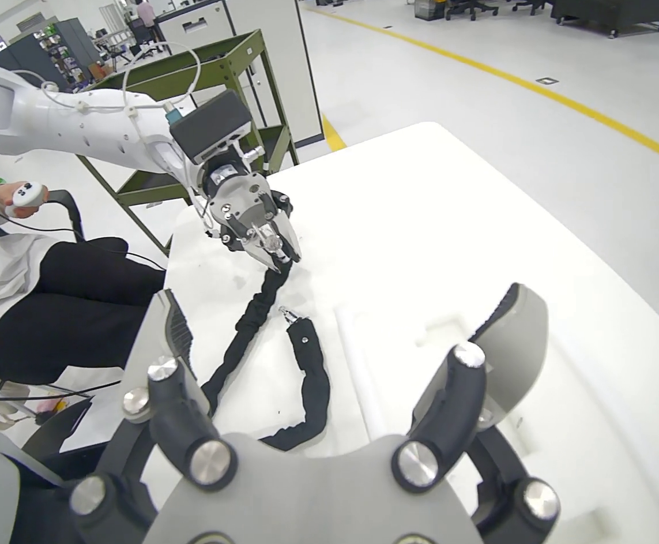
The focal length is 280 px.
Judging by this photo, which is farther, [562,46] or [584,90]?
[562,46]

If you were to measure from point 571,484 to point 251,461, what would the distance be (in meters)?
0.26

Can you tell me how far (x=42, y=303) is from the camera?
0.58 metres

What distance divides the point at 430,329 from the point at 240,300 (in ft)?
0.88

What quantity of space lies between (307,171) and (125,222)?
178.0cm

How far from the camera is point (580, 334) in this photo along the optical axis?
0.890 feet

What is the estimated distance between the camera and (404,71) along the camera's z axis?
2397 mm

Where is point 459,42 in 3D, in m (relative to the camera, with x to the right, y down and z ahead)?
(1.268, -2.248, 2.567)

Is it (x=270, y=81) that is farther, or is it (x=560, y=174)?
(x=560, y=174)

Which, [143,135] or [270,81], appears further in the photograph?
[270,81]

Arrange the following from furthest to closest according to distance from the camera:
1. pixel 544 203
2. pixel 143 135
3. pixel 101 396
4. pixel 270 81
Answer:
pixel 544 203 → pixel 270 81 → pixel 101 396 → pixel 143 135

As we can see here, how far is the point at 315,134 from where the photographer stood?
1.88 meters

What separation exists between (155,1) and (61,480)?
5.62 metres

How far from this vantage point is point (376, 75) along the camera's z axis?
248.5 centimetres

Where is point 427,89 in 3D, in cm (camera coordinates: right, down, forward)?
(74.8, -141.1, 208.2)

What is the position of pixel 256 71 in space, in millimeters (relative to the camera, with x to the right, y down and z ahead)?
(-421, -1131, 1513)

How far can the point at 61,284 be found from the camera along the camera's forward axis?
633 mm

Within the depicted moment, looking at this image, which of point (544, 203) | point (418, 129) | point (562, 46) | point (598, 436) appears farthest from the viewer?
point (562, 46)

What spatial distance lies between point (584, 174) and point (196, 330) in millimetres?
1698

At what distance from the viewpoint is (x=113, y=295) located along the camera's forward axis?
0.66 metres

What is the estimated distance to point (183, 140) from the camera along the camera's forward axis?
0.23 meters

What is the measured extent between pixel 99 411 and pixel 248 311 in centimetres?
55.9

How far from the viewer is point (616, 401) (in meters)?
0.20
